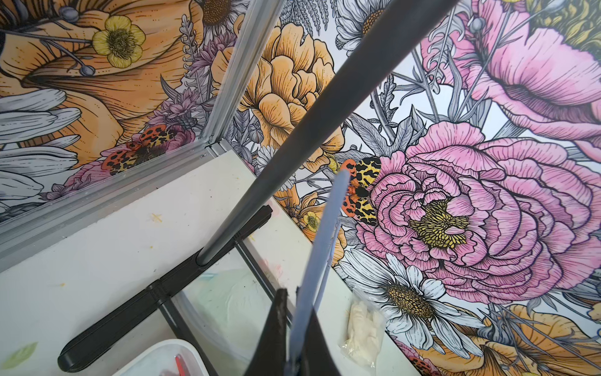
closer: the spot at pixel (51, 63) or the spot at pixel (488, 329): spot at pixel (51, 63)
the spot at pixel (382, 45) distance from lens (cm): 9.8
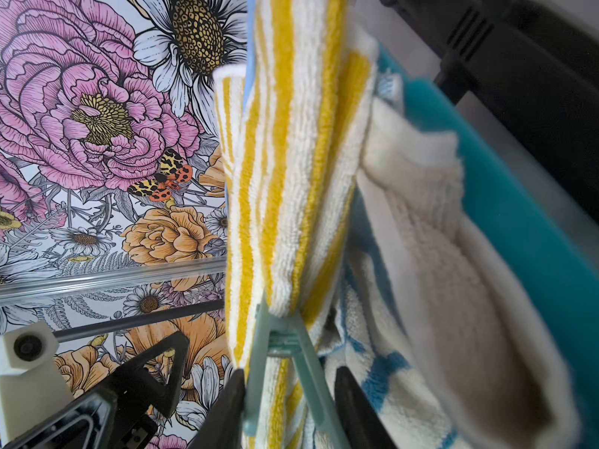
closer: the mint green clothespin seen at (278, 341) or the spot at pixel (152, 251): mint green clothespin seen at (278, 341)
the spot at pixel (113, 222) distance from lens (cm): 62.5
